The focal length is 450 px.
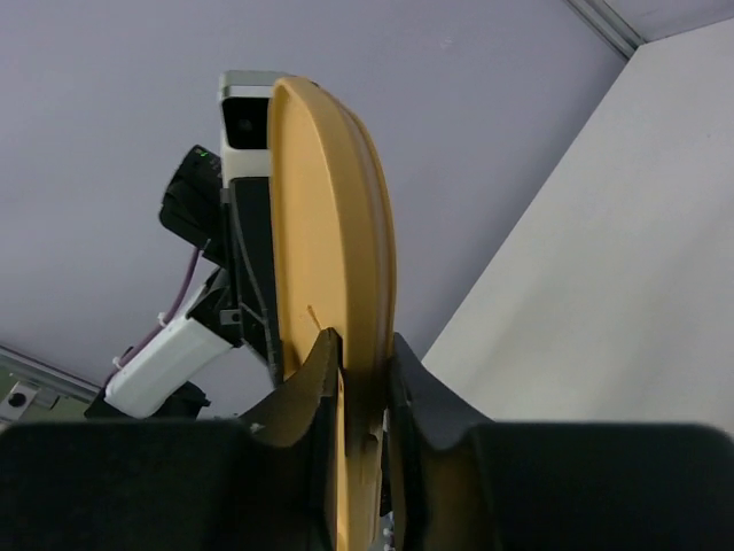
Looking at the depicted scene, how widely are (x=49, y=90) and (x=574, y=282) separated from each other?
805mm

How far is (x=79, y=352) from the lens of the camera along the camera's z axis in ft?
2.588

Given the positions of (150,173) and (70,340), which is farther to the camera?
(70,340)

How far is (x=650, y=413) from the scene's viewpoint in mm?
421

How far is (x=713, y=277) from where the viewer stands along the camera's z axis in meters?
0.436

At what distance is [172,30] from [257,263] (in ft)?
1.989

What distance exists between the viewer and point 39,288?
74.3cm

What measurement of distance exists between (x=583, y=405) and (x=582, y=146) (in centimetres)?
46.4

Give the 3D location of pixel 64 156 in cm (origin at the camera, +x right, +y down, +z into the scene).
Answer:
(-47.6, -19.2, 68.9)

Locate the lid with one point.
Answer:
[333,230]

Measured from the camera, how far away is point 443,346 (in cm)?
80.5

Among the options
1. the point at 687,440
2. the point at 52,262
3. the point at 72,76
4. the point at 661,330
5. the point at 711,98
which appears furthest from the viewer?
the point at 52,262

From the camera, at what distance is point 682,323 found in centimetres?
44.0

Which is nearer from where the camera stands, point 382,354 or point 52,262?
point 382,354

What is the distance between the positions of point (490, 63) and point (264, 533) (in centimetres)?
84.8

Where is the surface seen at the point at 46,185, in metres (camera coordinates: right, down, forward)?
(-0.511, -0.149, 0.697)

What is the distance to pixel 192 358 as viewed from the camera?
1.429 feet

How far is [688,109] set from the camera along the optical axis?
0.584 m
